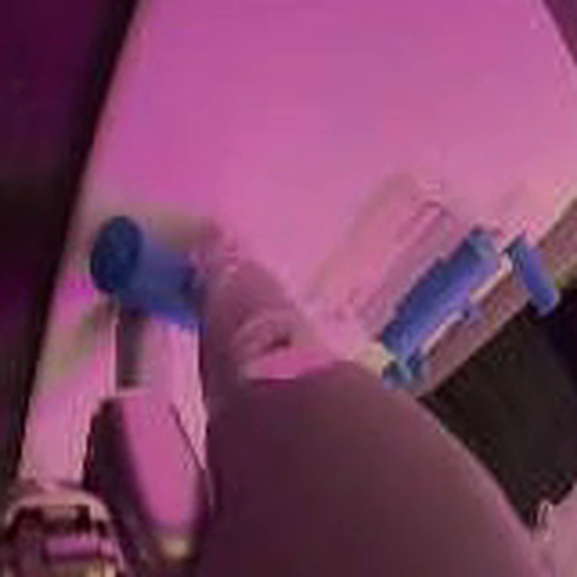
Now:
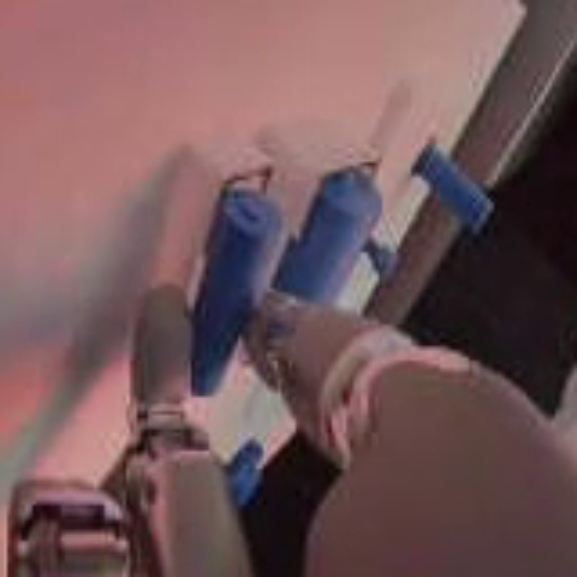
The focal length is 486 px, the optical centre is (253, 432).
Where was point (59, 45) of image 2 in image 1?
[390, 74]
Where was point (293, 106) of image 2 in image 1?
[461, 168]
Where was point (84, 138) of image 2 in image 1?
[370, 133]
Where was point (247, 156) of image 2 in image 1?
[437, 190]
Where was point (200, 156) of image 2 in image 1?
[410, 176]
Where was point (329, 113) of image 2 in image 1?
[476, 182]
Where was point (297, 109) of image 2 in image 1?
[462, 172]
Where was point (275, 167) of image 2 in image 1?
[449, 205]
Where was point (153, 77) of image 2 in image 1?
[413, 115]
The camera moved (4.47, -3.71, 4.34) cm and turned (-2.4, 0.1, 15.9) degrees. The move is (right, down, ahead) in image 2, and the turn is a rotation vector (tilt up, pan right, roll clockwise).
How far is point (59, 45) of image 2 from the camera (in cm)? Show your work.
In image 1: (390, 74)
Lens distortion: too large to triangulate
Estimated depth: about 6.6 cm
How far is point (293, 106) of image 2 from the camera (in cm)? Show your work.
In image 1: (461, 168)
Lens distortion: too large to triangulate
Estimated depth: about 12.9 cm
